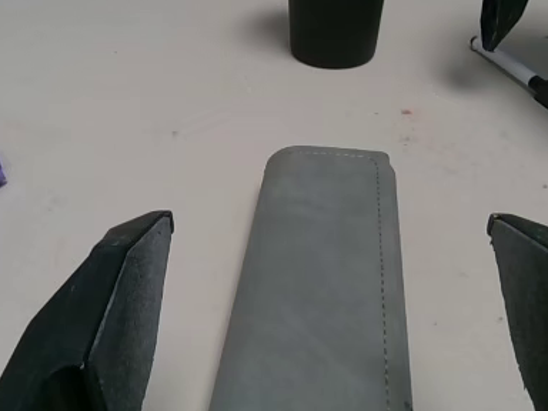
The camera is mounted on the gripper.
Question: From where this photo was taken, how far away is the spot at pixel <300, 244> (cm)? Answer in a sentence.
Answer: The camera is 20.2 cm from the spot at pixel <300, 244>.

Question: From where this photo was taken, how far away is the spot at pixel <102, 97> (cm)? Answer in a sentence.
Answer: The camera is 34.0 cm from the spot at pixel <102, 97>.

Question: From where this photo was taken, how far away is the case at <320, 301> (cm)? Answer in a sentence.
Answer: The camera is 18.3 cm from the case at <320, 301>.

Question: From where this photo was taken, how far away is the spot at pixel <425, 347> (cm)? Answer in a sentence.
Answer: The camera is 19.8 cm from the spot at pixel <425, 347>.

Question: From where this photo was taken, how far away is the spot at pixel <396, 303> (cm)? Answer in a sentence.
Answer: The camera is 18.6 cm from the spot at pixel <396, 303>.

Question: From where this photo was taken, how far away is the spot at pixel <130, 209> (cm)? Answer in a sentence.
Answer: The camera is 25.9 cm from the spot at pixel <130, 209>.

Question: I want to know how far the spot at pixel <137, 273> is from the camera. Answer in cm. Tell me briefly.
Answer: Looks like 10.0 cm.

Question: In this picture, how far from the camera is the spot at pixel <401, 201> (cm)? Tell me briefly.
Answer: 26.1 cm, roughly.

